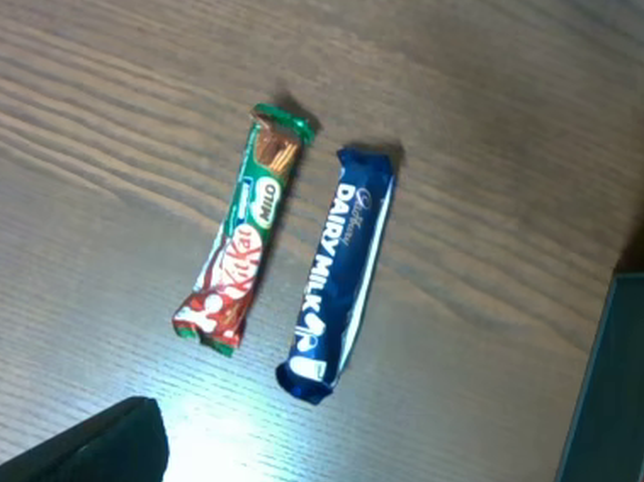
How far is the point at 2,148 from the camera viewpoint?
35.5cm

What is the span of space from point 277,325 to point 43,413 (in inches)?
5.53

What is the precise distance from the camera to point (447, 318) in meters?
0.326

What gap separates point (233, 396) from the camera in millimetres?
335

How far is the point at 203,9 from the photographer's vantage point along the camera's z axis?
0.350m

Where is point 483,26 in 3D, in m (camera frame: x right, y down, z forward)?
(0.102, -0.136, 0.335)

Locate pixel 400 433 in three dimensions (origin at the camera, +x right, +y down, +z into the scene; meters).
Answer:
(0.047, 0.114, 0.325)

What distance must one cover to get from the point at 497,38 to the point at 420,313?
17.9cm

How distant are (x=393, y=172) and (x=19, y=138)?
0.724 feet

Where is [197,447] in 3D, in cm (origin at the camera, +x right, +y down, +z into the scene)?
(-7.0, 11.9, 33.5)

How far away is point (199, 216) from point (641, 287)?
26.0 centimetres

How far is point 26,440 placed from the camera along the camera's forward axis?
0.343 metres

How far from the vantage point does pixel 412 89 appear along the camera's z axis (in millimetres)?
337

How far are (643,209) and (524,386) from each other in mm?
134

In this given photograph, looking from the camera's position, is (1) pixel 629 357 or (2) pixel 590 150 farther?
(2) pixel 590 150

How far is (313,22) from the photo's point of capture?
34.4 cm

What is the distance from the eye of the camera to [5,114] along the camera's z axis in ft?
1.168

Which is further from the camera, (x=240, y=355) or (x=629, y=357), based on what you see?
(x=240, y=355)

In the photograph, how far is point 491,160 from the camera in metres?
0.330

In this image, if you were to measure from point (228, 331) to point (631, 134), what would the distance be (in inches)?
10.75

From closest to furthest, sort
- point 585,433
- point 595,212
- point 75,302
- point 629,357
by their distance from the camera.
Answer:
point 629,357 < point 585,433 < point 595,212 < point 75,302

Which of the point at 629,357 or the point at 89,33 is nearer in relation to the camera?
the point at 629,357

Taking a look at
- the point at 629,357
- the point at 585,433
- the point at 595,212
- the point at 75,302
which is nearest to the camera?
the point at 629,357
